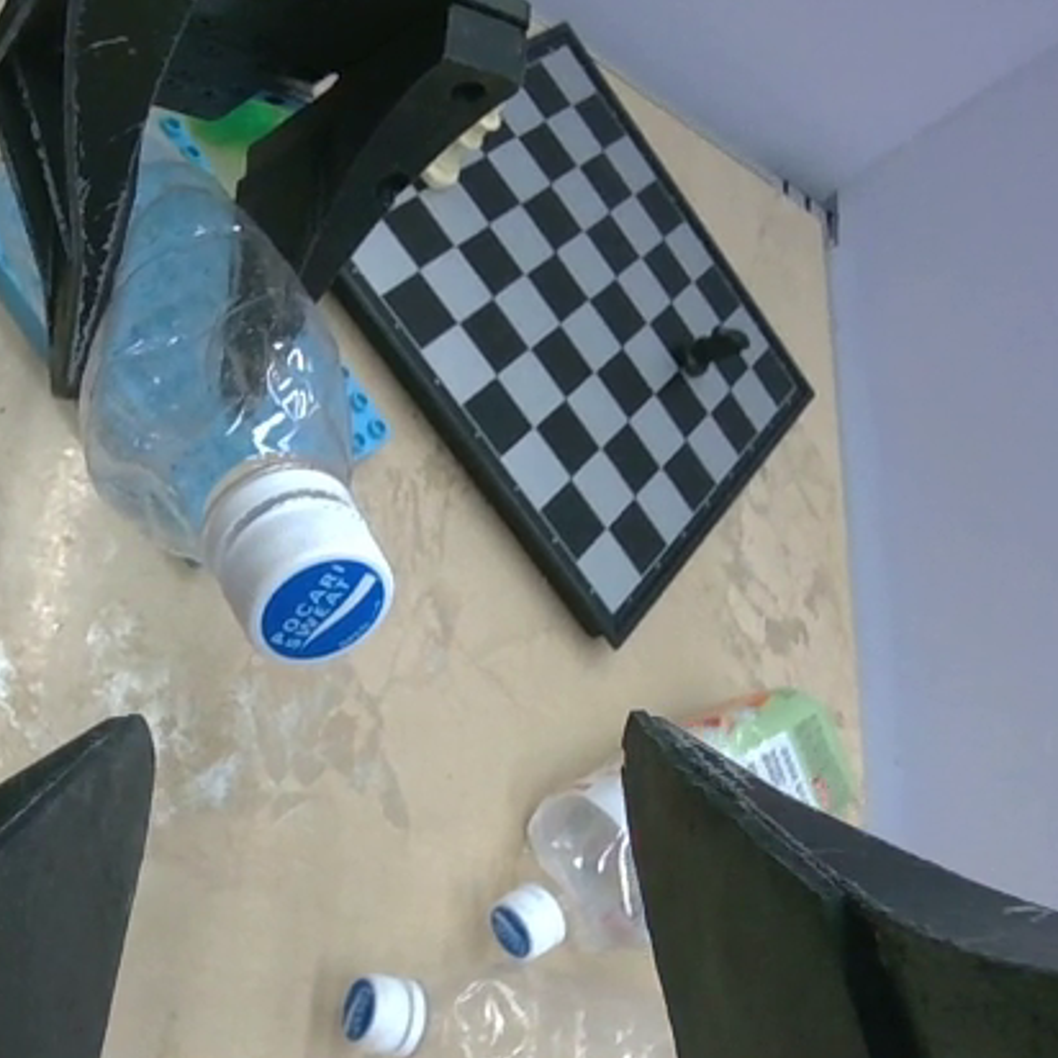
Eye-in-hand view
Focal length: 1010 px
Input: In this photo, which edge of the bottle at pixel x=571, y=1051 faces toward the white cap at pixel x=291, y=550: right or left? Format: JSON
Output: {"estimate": "left"}
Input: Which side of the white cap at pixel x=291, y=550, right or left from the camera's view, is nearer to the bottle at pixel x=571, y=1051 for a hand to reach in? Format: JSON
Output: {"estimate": "right"}
